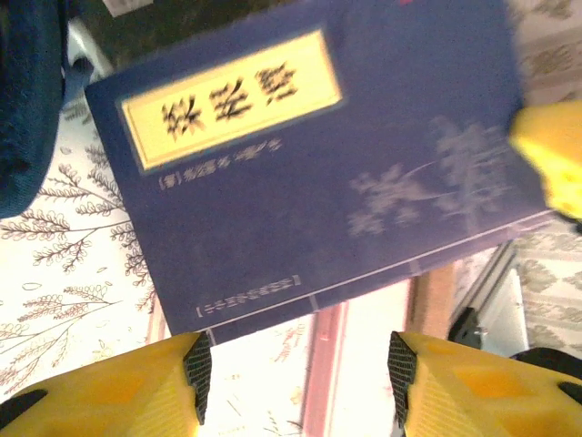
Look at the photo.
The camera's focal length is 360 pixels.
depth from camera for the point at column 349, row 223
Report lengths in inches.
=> That's 6.1 in.
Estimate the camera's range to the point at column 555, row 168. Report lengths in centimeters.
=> About 14.9 cm.
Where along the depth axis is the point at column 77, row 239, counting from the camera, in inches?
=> Close to 6.8 in.
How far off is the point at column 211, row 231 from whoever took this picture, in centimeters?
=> The point at column 211, row 231 sits about 15.1 cm away.
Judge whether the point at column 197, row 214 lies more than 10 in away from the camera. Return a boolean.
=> False
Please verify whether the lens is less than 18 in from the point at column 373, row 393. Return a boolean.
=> True
